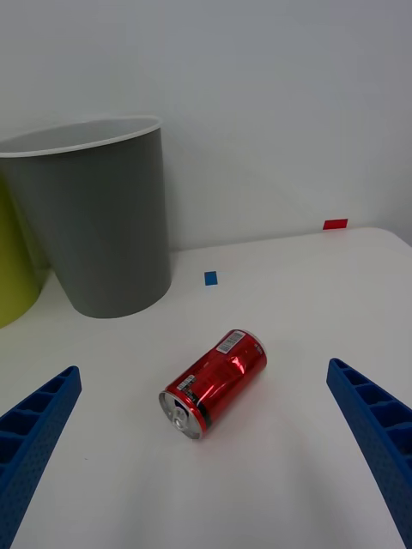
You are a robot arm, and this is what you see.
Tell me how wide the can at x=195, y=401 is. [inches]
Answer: 1.9 inches
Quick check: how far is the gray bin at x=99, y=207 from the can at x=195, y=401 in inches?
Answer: 8.9 inches
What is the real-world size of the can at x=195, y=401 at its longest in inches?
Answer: 4.5 inches
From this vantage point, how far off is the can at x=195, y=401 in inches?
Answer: 11.1 inches
